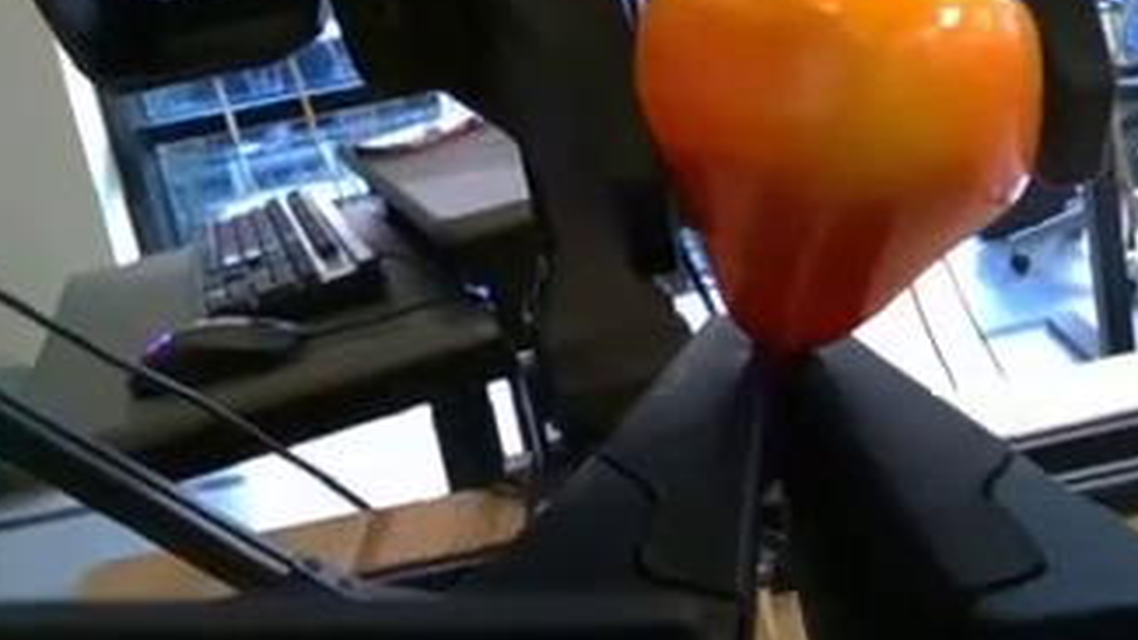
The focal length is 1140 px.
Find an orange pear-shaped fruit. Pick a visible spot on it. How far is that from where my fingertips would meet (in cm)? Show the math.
Where the fingertips would meet: at (783, 348), depth ≈ 10.9 cm
Orange pear-shaped fruit: at (835, 47), depth ≈ 7.9 cm
Ahead = object depth − fingertip depth = 7.9 − 10.9 = -3.0 cm
Right of the fingertips ≈ 0.1 cm
Down from the fingertips ≈ -2.6 cm
Total distance = √(ahead² + right² + down²) = √((-3.0)² + 0.1² + (-2.6)²) = 4.0 cm
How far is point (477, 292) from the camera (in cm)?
90.9
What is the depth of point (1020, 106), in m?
0.08
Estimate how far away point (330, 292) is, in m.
0.95
